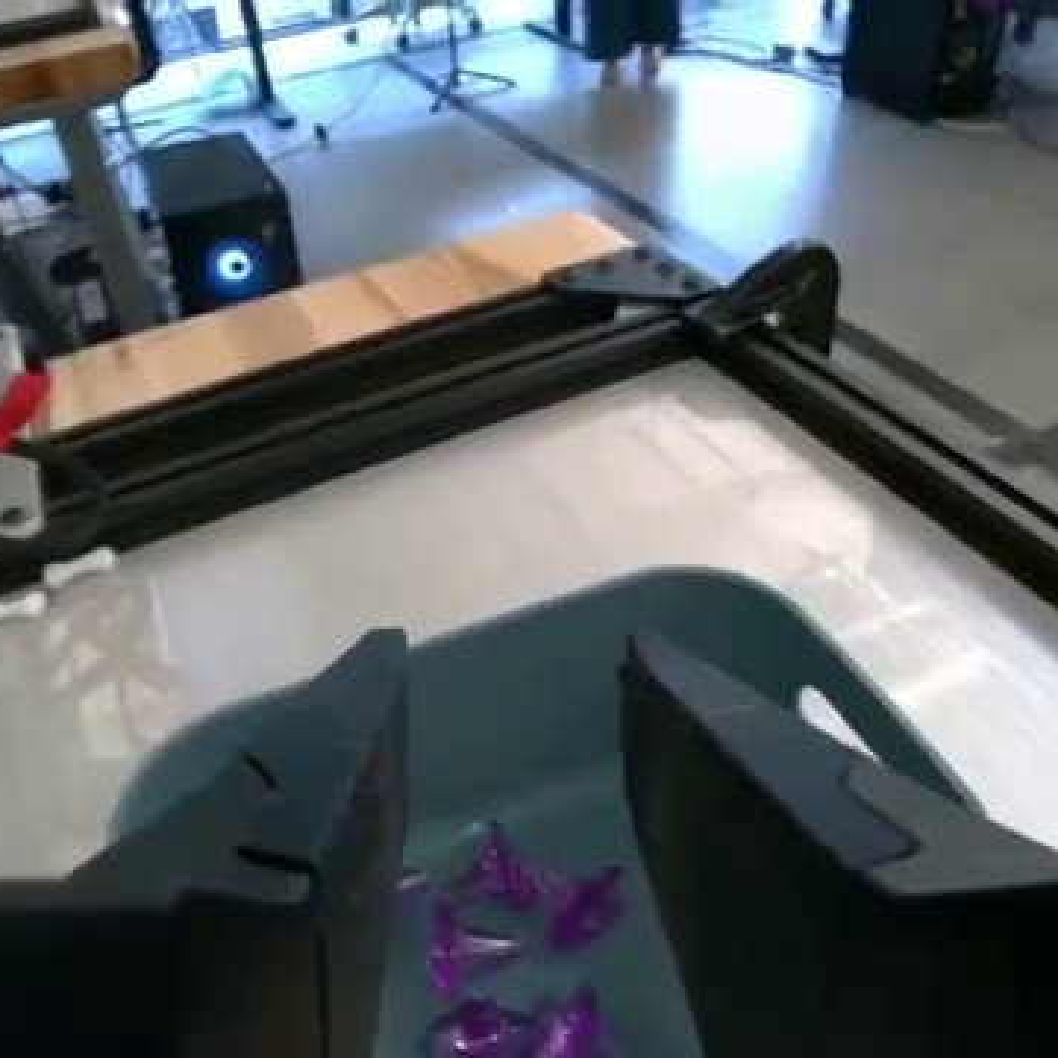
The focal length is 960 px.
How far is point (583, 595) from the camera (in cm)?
22.0
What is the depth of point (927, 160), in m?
2.746
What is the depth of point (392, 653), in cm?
9.9
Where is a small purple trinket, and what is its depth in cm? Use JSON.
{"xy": [471, 950], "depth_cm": 21.7}
